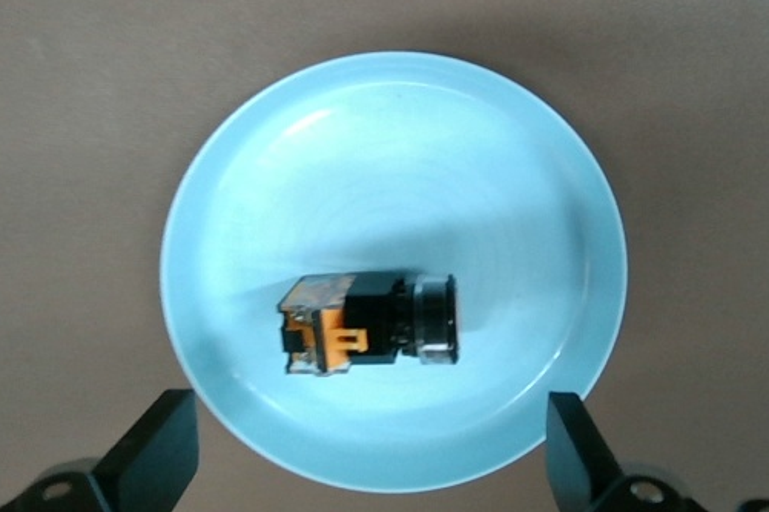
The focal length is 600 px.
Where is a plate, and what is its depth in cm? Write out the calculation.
Pixel: (372, 131)
Opposite edges: (232, 432), (553, 111)
Apparent span = sqrt((553 - 232)^2 + (432 - 111)^2) = 454 px
Physical span: about 18.5 cm
Depth = focal length * physical span / apparent span = 600 * 18.5 / 454 = 24.4 cm
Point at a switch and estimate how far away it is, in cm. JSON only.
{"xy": [369, 324], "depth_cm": 21.8}
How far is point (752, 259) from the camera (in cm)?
25.8
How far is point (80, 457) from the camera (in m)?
0.271
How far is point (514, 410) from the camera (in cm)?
26.1
